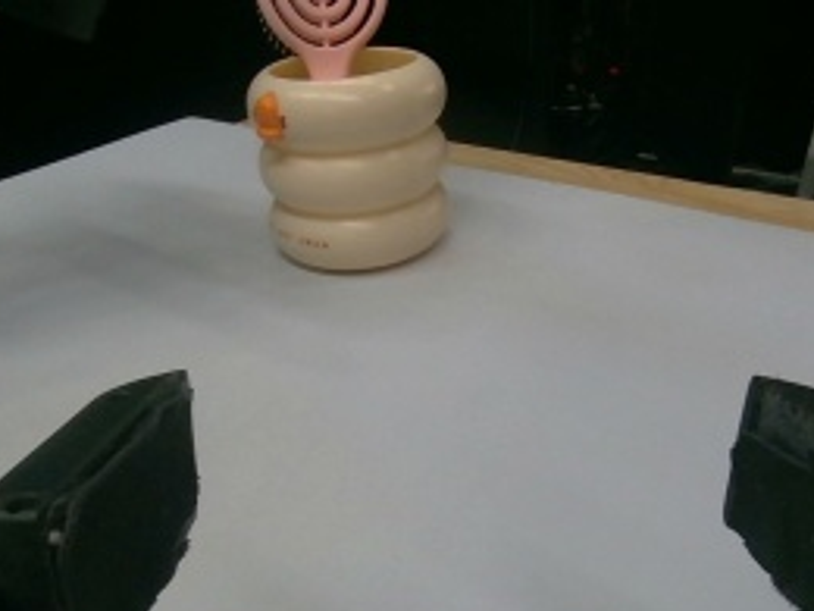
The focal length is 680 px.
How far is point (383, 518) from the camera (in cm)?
22.6
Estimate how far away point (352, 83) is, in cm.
31.7
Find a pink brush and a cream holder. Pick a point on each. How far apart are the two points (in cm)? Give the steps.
Pink brush: at (333, 45), depth ≈ 33.9 cm
Cream holder: at (352, 133), depth ≈ 32.2 cm
Difference in the image plane ≈ 5.1 cm
Depth difference = 33.9 - 32.2 = 1.7 cm
Straight-line distance = sqrt(difference in the image plane^2 + depth difference^2) = sqrt(5.1^2 + 1.7^2) = 5.4 cm
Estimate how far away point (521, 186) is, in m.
0.458
